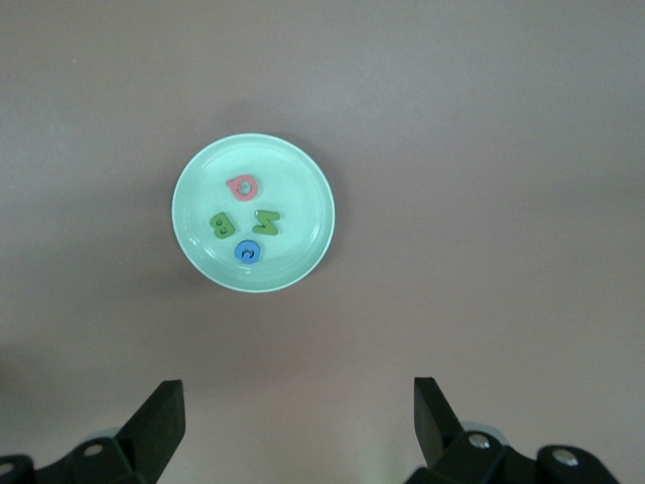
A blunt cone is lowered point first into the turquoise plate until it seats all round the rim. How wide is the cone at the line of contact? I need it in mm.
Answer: 188
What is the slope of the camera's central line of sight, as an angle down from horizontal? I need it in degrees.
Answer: 75
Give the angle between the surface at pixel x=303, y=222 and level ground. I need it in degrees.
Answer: 3
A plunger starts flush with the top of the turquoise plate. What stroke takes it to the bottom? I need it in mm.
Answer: 21
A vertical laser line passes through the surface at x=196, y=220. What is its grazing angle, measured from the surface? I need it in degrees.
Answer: 67
